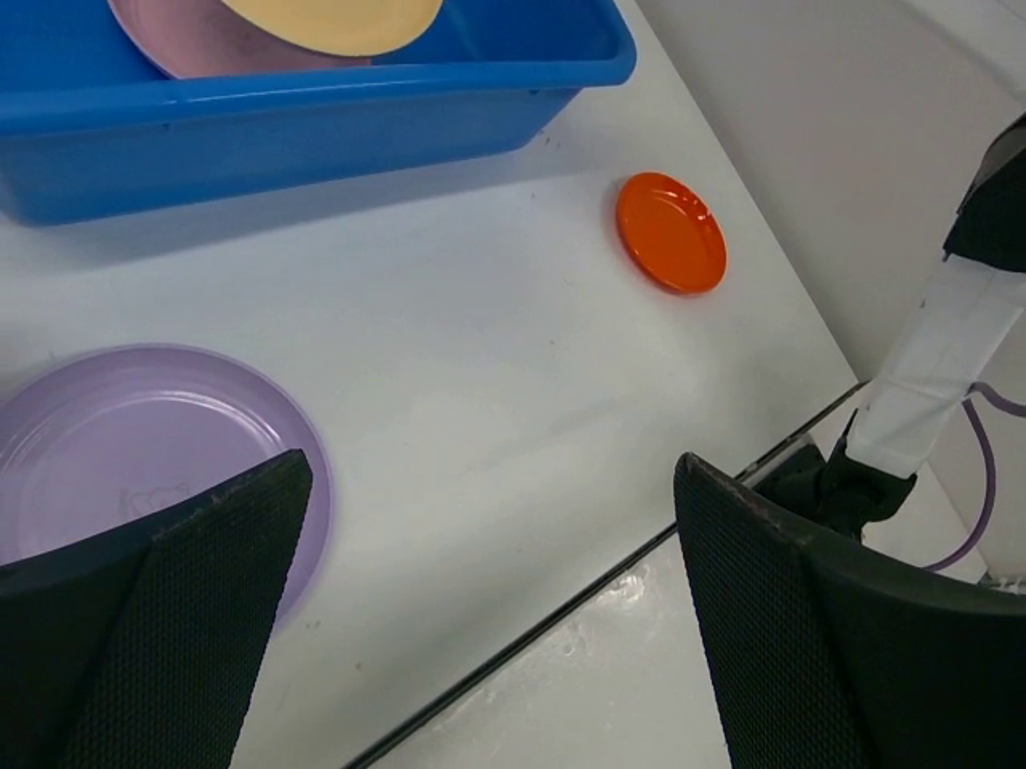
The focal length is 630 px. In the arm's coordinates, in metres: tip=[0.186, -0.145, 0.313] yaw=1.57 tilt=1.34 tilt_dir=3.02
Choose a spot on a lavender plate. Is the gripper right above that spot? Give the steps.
Lavender plate: at (125, 431)
Spot straight below the gripper: (273, 592)
Offset right in the picture: about -0.101 m
Offset up in the picture: about 0.086 m
Picture right, in the arm's axes = (cos(yaw), sin(yaw)) = (cos(1.57), sin(1.57)) = (0.001, 1.000)
Picture up, in the arm's axes = (-sin(yaw), cos(yaw)) = (-1.000, 0.001)
Move = offset right * picture right + offset up * picture up = -0.101 * (0.001, 1.000) + 0.086 * (-1.000, 0.001) = (-0.086, -0.101) m
Goal = tip + move = (0.186, -0.145) + (-0.086, -0.101) = (0.100, -0.246) m
Length of the move = sqrt((-0.086)^2 + (-0.101)^2) = 0.133 m
Lined up (within 0.02 m)? 0.133 >= 0.02, so no
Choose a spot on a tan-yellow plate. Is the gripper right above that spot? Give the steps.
Tan-yellow plate: at (340, 28)
Spot straight below the gripper: (273, 592)
Offset right in the picture: about -0.034 m (measured parallel to the ground, though from here the point appears right of the landing spot)
Offset up in the picture: about 0.344 m
Picture right, in the arm's axes = (cos(yaw), sin(yaw)) = (cos(1.57), sin(1.57)) = (0.001, 1.000)
Picture up, in the arm's axes = (-sin(yaw), cos(yaw)) = (-1.000, 0.001)
Move = offset right * picture right + offset up * picture up = -0.034 * (0.001, 1.000) + 0.344 * (-1.000, 0.001) = (-0.344, -0.034) m
Goal = tip + move = (0.186, -0.145) + (-0.344, -0.034) = (-0.158, -0.179) m
Length of the move = sqrt((-0.344)^2 + (-0.034)^2) = 0.346 m
Lined up (within 0.02 m)? 0.346 >= 0.02, so no
